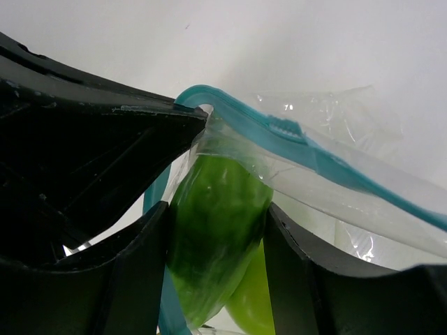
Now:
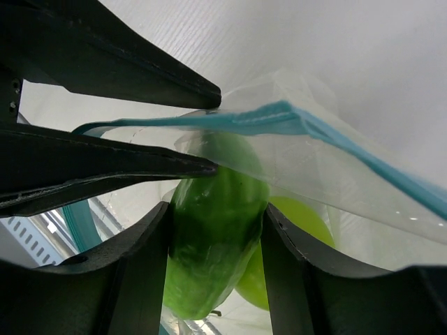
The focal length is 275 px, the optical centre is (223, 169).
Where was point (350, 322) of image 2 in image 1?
on the gripper
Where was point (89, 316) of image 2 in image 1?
on the gripper
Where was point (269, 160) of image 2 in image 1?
hidden
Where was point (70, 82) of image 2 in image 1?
moved
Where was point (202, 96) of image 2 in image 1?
moved
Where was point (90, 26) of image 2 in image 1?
moved
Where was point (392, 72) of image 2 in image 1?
[352, 140]
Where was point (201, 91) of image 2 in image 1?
moved
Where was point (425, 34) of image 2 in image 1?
[369, 114]
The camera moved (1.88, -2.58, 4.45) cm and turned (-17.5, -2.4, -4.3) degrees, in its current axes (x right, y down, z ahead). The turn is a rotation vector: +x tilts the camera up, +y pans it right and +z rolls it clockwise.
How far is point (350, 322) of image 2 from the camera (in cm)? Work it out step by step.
In image 1: it moves with the camera, so can't triangulate
Depth by eye ≈ 5.2 cm
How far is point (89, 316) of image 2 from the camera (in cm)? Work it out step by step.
In image 1: it moves with the camera, so can't triangulate
Depth by eye ≈ 5.6 cm
